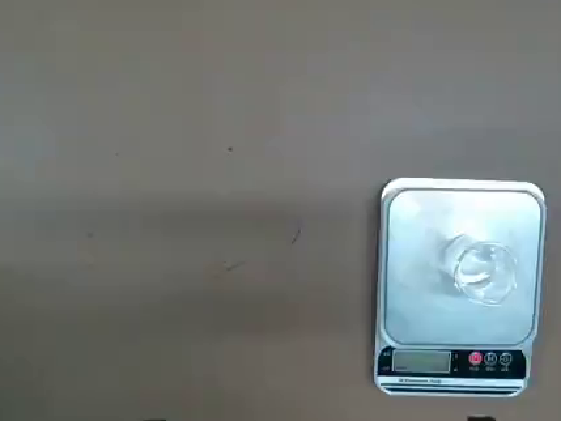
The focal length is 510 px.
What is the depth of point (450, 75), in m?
0.451
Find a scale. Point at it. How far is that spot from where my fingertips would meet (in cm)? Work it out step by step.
Where the fingertips would meet: pixel (323, 420), depth ≈ 15.6 cm
Scale: pixel (460, 241), depth ≈ 44.1 cm
Ahead = object depth - fingertip depth = 44.1 - 15.6 = 28.5 cm
Right of the fingertips ≈ 10.4 cm
Down from the fingertips ≈ -5.6 cm
Total distance = √(ahead² + right² + down²) = √(28.5² + 10.4² + (-5.6)²) = 30.9 cm
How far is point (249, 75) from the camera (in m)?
0.449
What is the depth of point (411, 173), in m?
0.464
